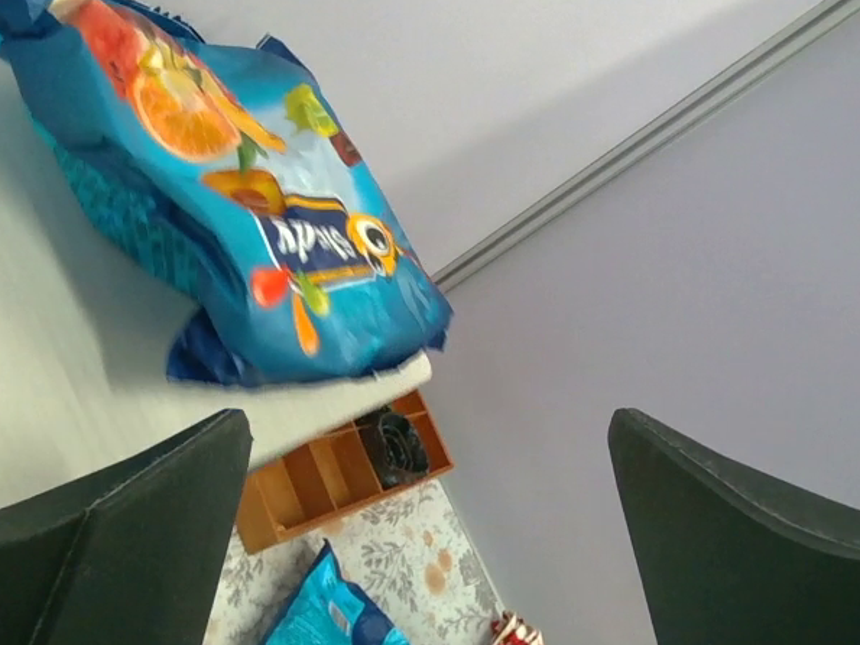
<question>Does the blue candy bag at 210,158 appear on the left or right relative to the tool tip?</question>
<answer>left</answer>
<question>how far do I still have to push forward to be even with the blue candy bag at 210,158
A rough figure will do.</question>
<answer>9 cm</answer>
